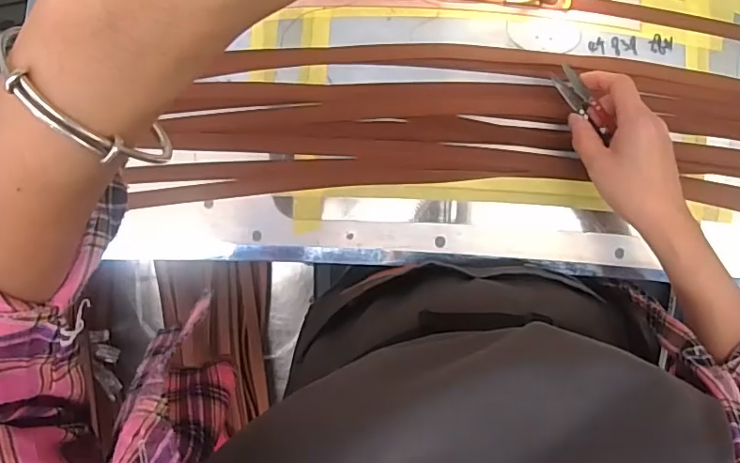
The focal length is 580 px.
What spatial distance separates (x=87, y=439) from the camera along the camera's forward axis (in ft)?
0.816

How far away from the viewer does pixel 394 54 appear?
488mm

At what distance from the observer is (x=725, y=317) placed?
335mm

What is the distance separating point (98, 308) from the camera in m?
0.769

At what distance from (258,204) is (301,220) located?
42 mm

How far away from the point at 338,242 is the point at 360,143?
0.087m

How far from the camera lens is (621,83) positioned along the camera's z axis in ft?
1.278

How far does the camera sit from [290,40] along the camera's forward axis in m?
0.489

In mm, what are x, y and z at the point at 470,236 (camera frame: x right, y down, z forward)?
(85, 4, 488)

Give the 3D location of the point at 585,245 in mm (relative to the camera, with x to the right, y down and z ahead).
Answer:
(186, 9, 477)

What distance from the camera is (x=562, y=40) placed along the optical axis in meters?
0.468

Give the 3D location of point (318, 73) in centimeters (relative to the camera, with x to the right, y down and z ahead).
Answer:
(-4.7, -13.8, 49.1)

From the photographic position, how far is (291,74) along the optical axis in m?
0.491

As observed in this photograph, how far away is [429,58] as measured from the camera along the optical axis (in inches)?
19.05

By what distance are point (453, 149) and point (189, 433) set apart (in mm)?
298
